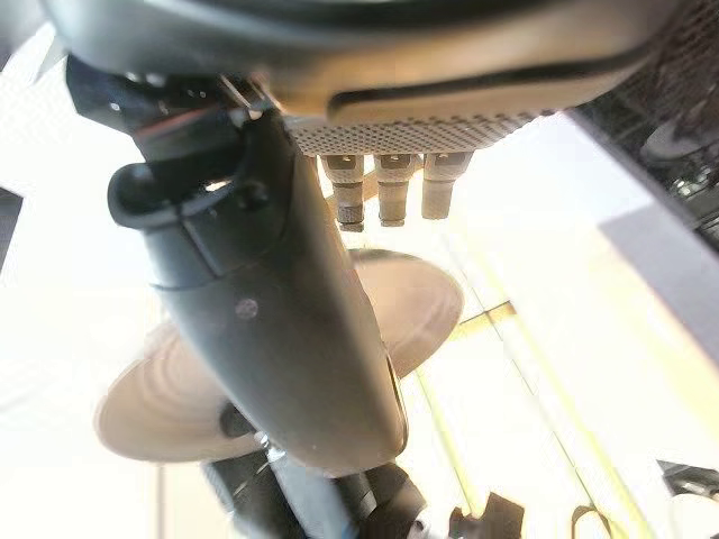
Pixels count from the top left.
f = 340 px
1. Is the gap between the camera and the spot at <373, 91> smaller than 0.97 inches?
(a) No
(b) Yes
(a) No
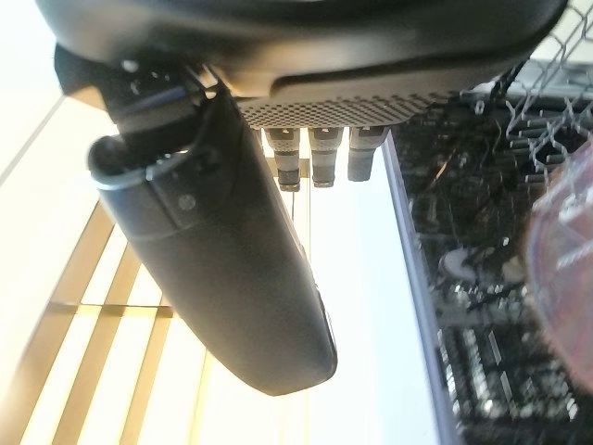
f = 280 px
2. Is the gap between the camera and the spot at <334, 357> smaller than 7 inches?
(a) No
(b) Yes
(b) Yes
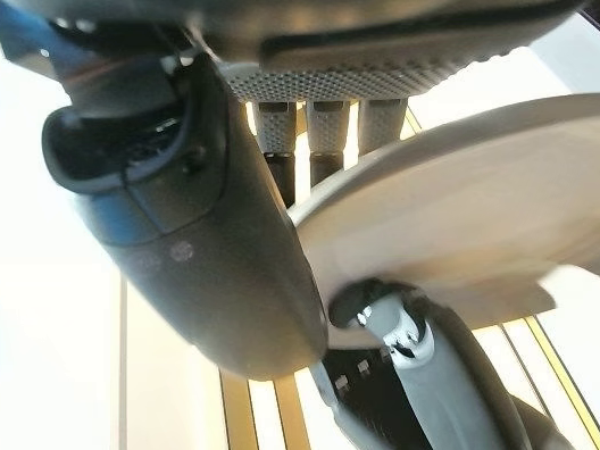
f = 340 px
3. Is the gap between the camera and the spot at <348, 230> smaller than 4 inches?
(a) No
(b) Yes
(a) No
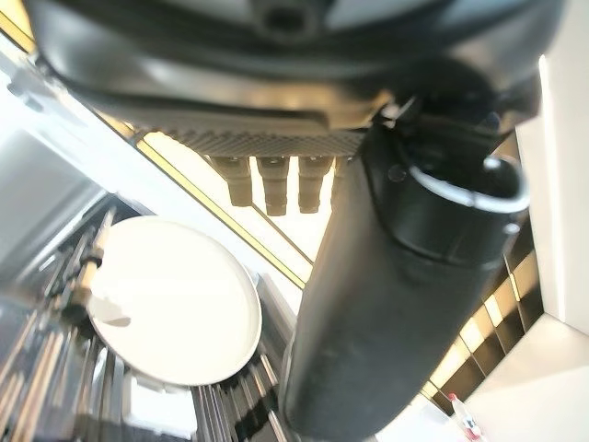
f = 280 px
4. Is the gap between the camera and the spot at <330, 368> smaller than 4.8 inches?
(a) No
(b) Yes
(b) Yes
